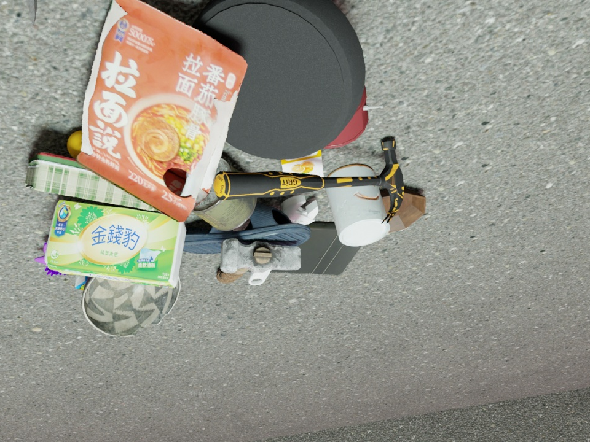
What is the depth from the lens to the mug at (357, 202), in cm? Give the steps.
Edge pixels: (346, 165), (368, 245)
Actual size across the line of sight ≈ 13.1 cm
Size in the image = √((368 - 346)² + (245 - 165)²) = 83 px
Focal length ≈ 560 px
Depth = focal length × actual size / size in the image = 560 × 13.1 / 83 = 88.4 cm
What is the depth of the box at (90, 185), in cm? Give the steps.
Edge pixels: (26, 185), (157, 210)
Actual size across the line of sight ≈ 18.4 cm
Size in the image = √((157 - 26)² + (210 - 185)²) = 133 px
Depth = focal length × actual size / size in the image = 560 × 18.4 / 133 = 77.5 cm
